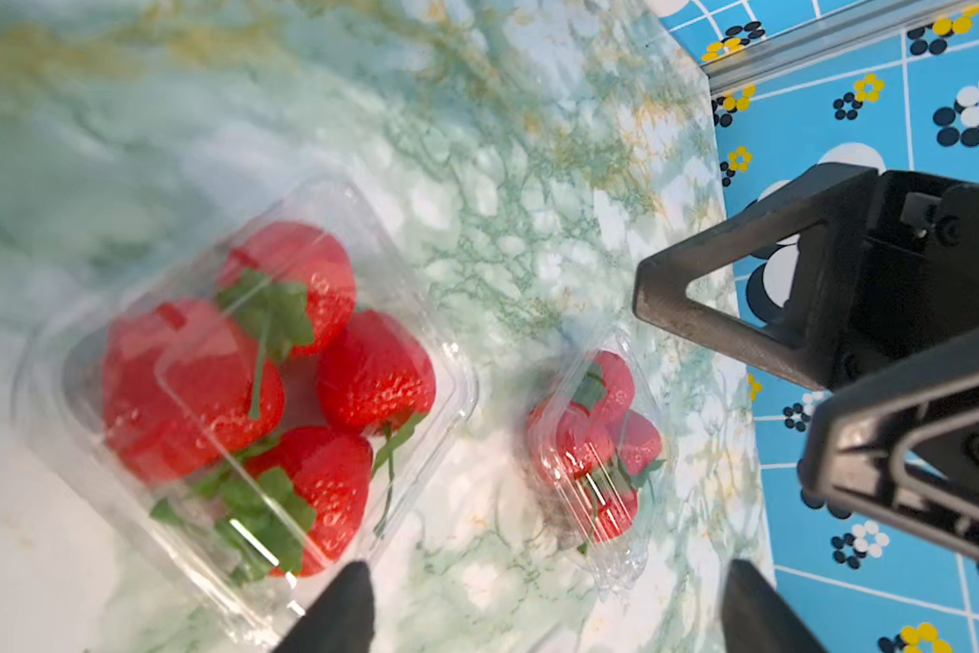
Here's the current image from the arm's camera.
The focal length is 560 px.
1. After going 1in forward, am I still short of the biggest seen at [248, 394]? Write 1 for yes and 0 for no.
1
2. Should you shift left or right to be lined up with the biggest seen at [248, 394]?
left
